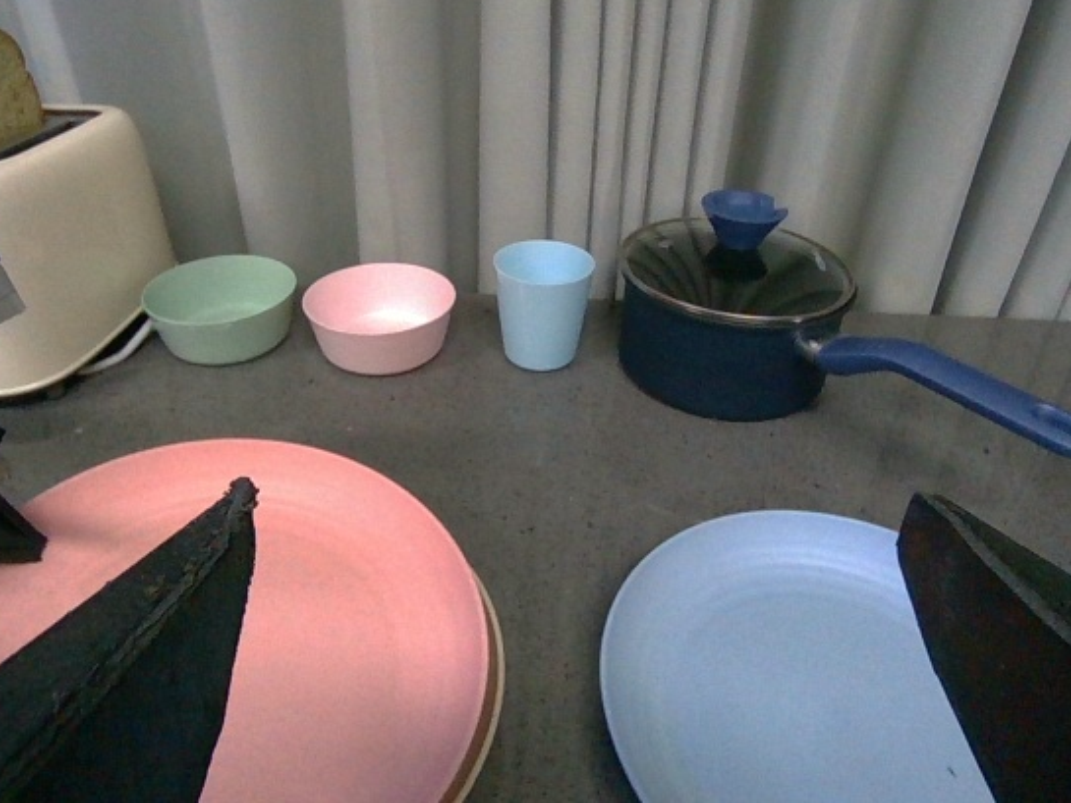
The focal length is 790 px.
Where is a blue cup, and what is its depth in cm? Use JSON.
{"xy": [545, 301], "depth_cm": 55.9}
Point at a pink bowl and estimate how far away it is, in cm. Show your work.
Location: (382, 313)
Opposite edges: (309, 320), (449, 320)
Size in the image = 449 - 309 = 140 px
Actual size ≈ 10.8 cm
Depth = focal length · actual size / size in the image = 790 · 10.8 / 140 = 60.9 cm
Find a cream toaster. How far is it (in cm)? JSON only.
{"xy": [12, 242], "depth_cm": 49.7}
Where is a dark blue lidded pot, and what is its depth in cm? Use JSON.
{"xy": [743, 321], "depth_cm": 50.0}
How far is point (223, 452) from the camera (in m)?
0.412
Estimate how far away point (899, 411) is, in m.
0.563
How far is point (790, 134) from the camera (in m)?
0.630
